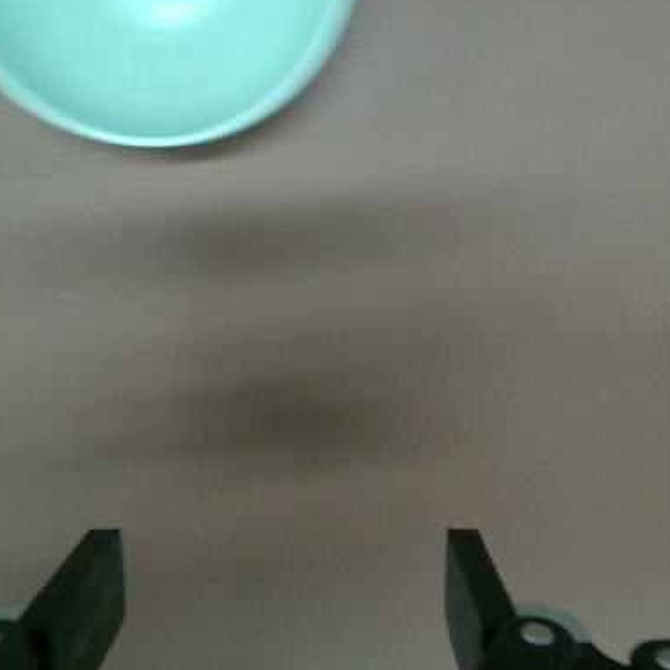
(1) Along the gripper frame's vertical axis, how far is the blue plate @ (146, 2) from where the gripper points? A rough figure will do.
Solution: 7 inches up
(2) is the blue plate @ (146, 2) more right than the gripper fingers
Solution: nope
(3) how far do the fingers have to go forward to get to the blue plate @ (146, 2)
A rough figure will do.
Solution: 5 inches
